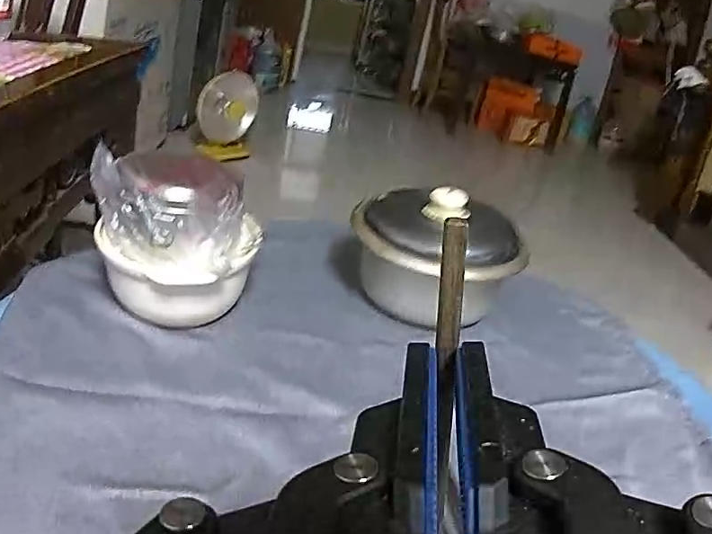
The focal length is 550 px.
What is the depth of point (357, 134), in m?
3.52
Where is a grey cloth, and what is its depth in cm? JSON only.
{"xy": [88, 416], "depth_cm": 37.4}
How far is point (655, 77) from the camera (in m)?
4.92
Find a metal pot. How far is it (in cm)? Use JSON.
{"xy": [398, 226], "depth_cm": 62.2}
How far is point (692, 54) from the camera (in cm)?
499.1
